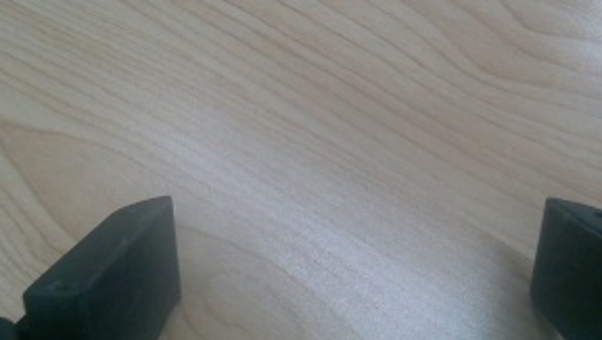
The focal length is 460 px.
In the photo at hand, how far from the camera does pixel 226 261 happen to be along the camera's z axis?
10.5 cm

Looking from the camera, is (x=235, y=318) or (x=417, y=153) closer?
(x=235, y=318)

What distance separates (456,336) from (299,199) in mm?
48

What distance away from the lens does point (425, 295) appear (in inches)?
3.92

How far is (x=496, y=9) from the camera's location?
0.15m

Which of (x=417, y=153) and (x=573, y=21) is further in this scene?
(x=573, y=21)

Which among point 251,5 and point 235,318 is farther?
point 251,5

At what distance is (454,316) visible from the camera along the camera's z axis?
0.10 metres

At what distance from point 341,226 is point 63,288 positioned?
6.4 cm

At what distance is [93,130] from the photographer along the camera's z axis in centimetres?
12.6

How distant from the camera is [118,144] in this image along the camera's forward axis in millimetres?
123

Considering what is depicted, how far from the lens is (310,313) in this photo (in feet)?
0.32

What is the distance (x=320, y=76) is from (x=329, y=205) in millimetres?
42

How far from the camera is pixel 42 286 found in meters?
0.06

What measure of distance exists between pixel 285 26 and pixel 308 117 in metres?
0.04

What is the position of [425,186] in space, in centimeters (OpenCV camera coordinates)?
(3.2, 0.4, 11.4)

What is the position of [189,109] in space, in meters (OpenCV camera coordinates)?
(-0.031, -0.017, 0.129)

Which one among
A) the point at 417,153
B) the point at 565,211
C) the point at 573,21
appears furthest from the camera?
the point at 573,21

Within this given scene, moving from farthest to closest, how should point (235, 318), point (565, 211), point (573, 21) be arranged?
point (573, 21), point (235, 318), point (565, 211)

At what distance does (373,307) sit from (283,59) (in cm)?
7.8

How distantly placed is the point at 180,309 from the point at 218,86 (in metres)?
0.07

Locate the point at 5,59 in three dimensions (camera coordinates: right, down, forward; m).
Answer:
(-0.088, -0.033, 0.140)

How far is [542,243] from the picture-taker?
0.272ft
